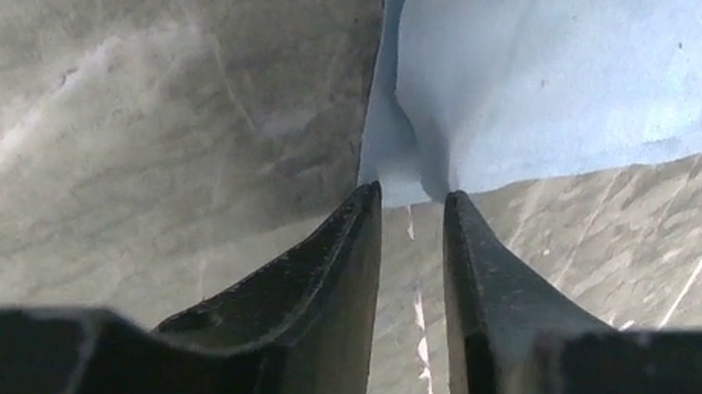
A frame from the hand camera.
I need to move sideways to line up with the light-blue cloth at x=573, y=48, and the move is 3.6 cm right.
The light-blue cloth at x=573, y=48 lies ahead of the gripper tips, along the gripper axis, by 2.8 cm.
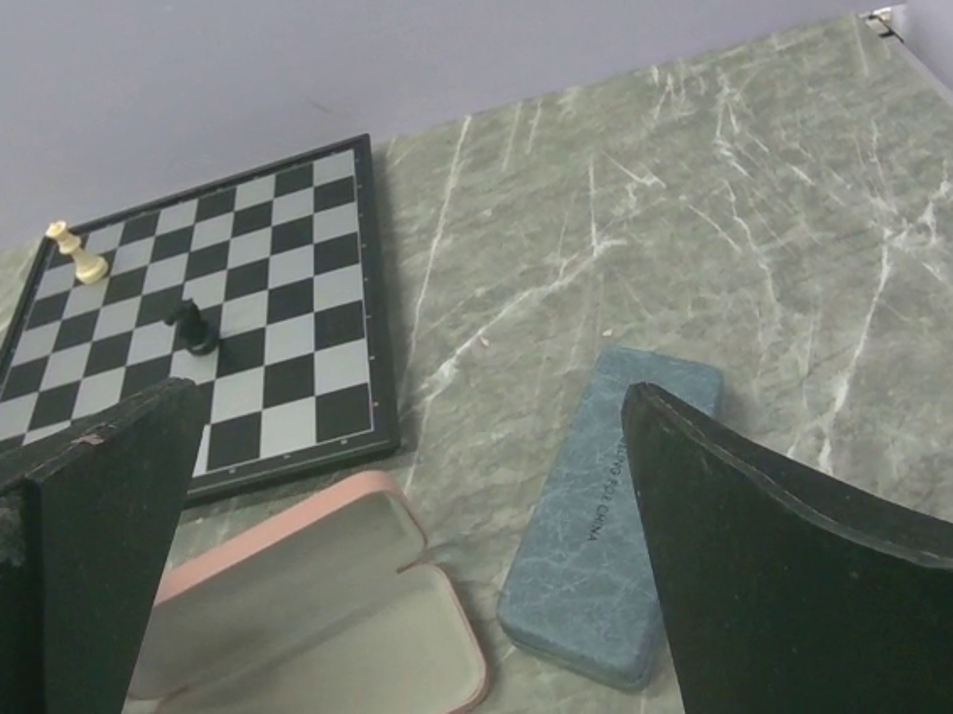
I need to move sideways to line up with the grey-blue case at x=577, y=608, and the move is 6.8 cm right.
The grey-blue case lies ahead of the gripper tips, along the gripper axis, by 2.2 cm.
